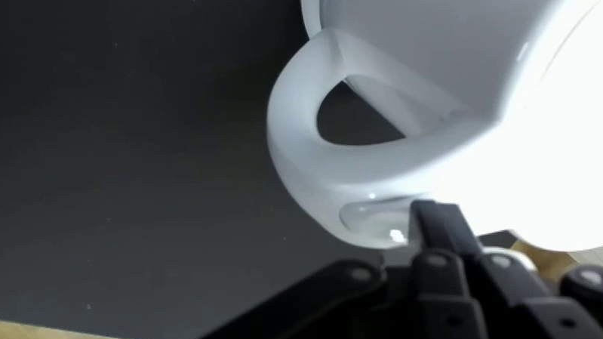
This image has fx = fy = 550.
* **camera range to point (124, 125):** 31.4 centimeters.
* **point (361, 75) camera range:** 26.0 centimeters.
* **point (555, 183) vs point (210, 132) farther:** Point (210, 132).
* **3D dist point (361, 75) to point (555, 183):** 10.7 centimeters.
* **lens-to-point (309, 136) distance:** 21.8 centimeters.
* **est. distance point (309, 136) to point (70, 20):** 14.2 centimeters.
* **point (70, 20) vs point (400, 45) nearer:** Point (400, 45).
